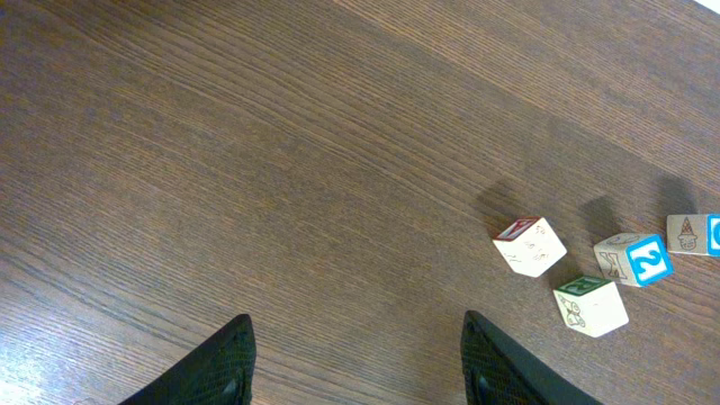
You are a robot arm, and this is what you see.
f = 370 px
Prompt: Identify whether the numbered cube at 529,243 is left or right of the gripper in the image.
Response: right

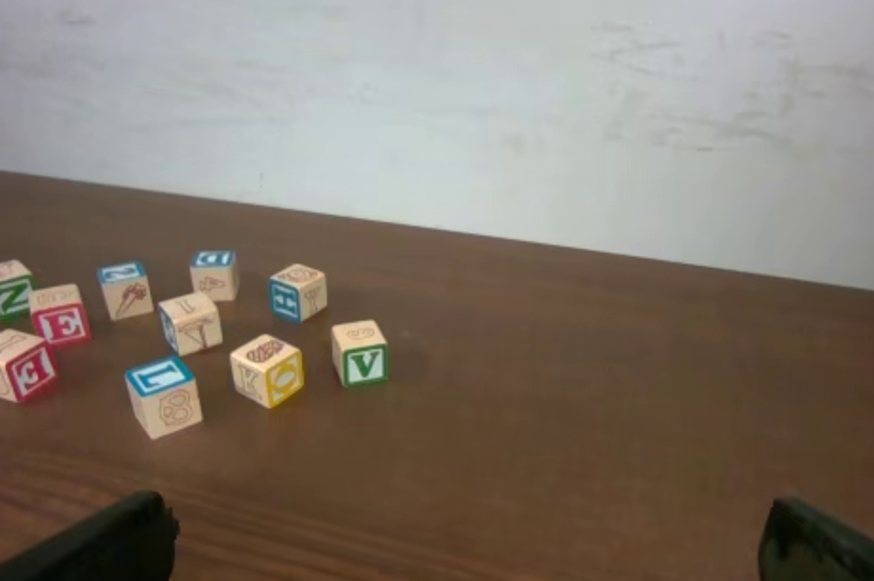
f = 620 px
Prompt: Identify whether the red-edged cube at 10,367 is left or right of the gripper in the image.
Response: left

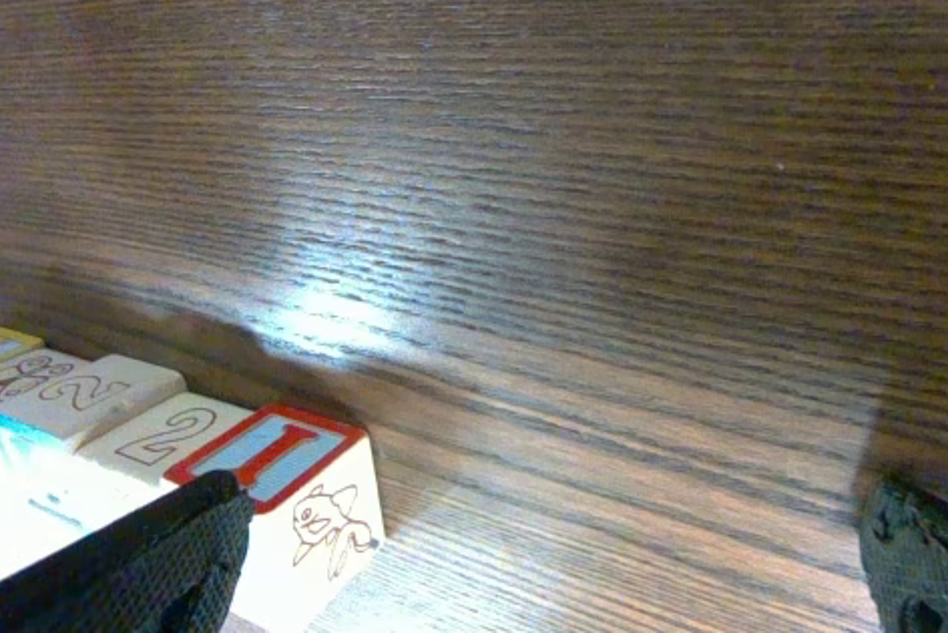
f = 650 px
Prompt: Identify whether the pale block at 300,455 is left or right of the gripper in the image.
Response: left

